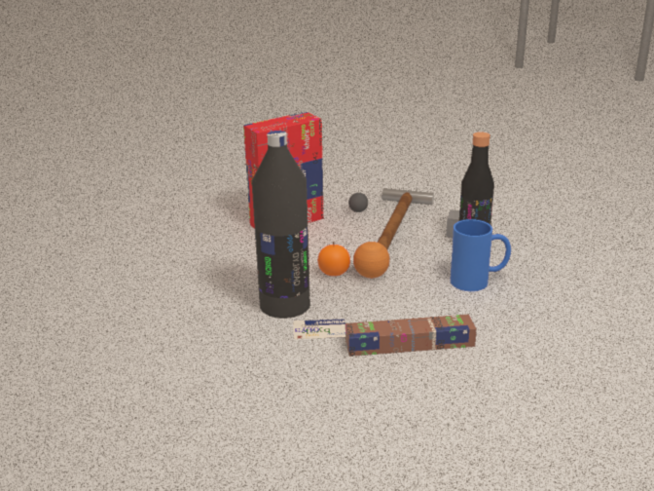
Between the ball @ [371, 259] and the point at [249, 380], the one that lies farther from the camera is the ball @ [371, 259].
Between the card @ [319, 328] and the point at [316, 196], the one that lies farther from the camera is the point at [316, 196].
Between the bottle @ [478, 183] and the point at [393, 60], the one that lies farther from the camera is the point at [393, 60].
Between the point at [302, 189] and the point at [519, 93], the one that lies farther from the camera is the point at [519, 93].
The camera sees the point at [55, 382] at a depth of 4 ft.
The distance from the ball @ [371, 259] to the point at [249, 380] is 1 ft.
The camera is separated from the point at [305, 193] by 4 ft.
